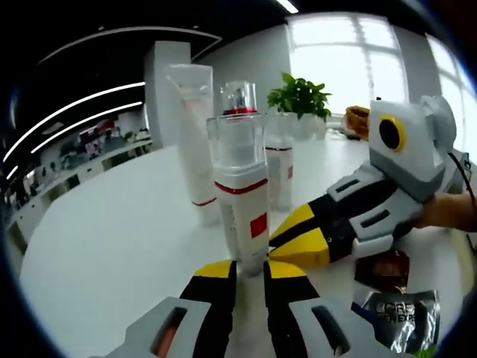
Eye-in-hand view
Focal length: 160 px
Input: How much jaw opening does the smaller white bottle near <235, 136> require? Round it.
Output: 3 cm
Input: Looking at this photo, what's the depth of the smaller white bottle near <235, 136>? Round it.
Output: 8 cm
